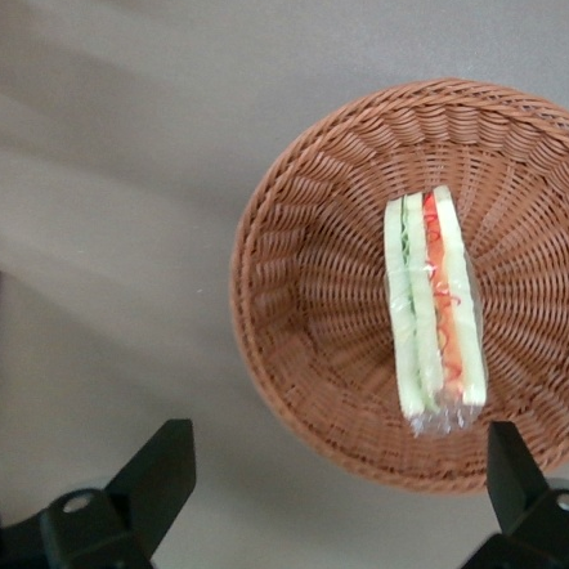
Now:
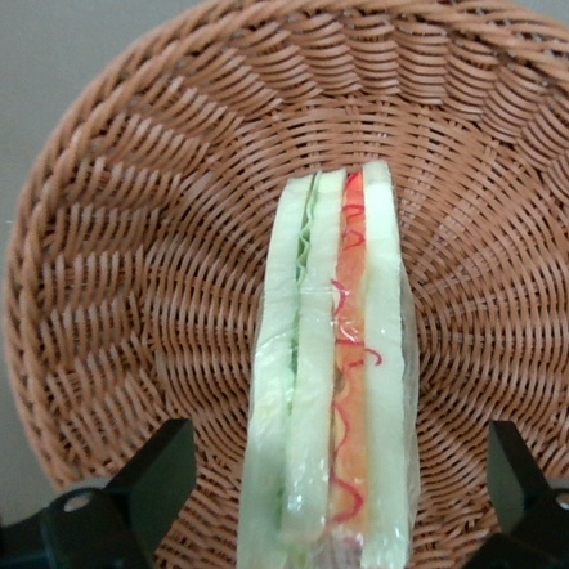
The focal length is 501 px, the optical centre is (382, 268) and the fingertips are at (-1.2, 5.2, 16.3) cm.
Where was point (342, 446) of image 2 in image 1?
[446, 346]
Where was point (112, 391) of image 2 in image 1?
[288, 345]
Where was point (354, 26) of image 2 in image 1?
[421, 111]
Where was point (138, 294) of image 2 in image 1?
[295, 282]
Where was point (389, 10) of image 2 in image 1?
[442, 103]
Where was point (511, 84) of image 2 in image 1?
[518, 132]
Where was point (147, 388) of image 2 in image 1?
[306, 342]
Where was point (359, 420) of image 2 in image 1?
[453, 333]
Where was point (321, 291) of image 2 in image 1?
[421, 268]
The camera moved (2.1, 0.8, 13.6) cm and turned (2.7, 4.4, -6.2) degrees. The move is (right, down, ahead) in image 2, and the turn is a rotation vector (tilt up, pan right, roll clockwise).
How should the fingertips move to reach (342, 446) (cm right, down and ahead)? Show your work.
In image 1: (446, 346)
Lens distortion: small
Corrected for the turn = (446, 346) rotated by (-2.7, -4.4, 6.2) degrees = (398, 374)
Shift in y = 374 - 446 = -72 px
Pixels from centre = 374 - 268 = 106 px
Depth = (focal length × move down - pixels from centre × move ahead) / shift = (501 × 0.8 - 106 × 13.6) / (-72) = (400.8 - 1441.6) / (-72) = -1040.8 / (-72) = 14.5 cm
Right of the camera = (x - centre x) × depth / focal length = (342 - 382) × 14.5 / 501 = -1.2 cm
Down from the camera = (y - centre y) × depth / focal length = (446 - 268) × 14.5 / 501 = 5.2 cm
Offset = (right, down, depth) - fingertips = (-1.2, 5.2, 14.5) - (-1.2, 5.2, 16.3) = (0.0, 0.0, -1.8) cm
Between the fingers? yes
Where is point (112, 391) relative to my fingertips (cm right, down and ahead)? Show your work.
In image 1: (288, 345)
Lens distortion: small
Corrected for the turn = (288, 345) rotated by (-2.7, -4.4, 6.2) degrees = (237, 358)
Shift in x = 237 - 112 = 125 px
Pixels from centre = 237 - 382 = -145 px
Depth = (focal length × move right - pixels from centre × move ahead) / shift = (501 × 2.1 - (-145) × 13.6) / 125 = (1052.1 - (-1972)) / 125 = 3024.1 / 125 = 24.2 cm
Right of the camera = (x - centre x) × depth / focal length = (112 - 382) × 24.2 / 501 = -13.0 cm
Down from the camera = (y - centre y) × depth / focal length = (391 - 268) × 24.2 / 501 = 5.9 cm
Offset = (right, down, depth) - fingertips = (-13.0, 5.9, 24.2) - (-1.2, 5.2, 16.3) = (-11.8, 0.7, 7.9) cm
Between the fingers? no
